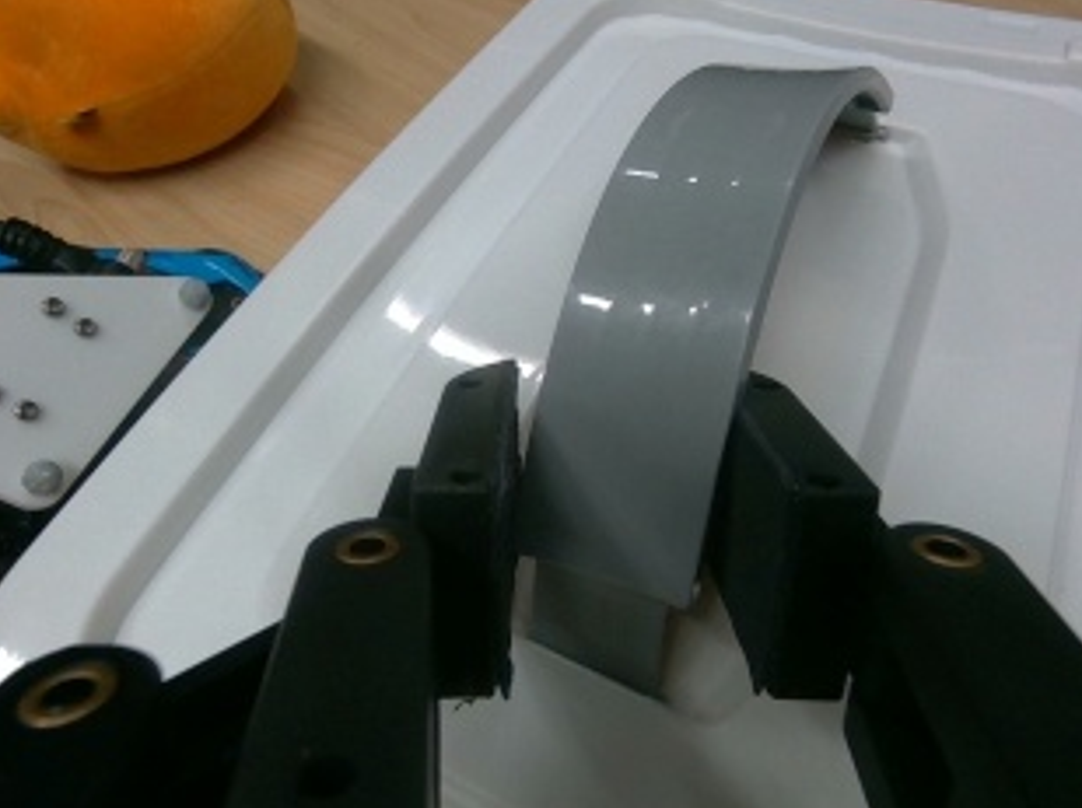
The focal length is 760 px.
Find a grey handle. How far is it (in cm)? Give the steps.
Location: (681, 351)
Edges: (561, 312), (745, 379)
Size in pixels = sqrt((745 - 561)^2 + (379 - 312)^2) = 196 px
True size: about 2.4 cm
Depth = focal length * true size / size in pixels = 760 * 2.4 / 196 = 9.3 cm
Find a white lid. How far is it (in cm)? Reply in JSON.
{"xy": [1020, 327], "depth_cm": 13.1}
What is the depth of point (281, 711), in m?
0.051
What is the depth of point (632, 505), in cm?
9.0
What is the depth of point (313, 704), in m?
0.052
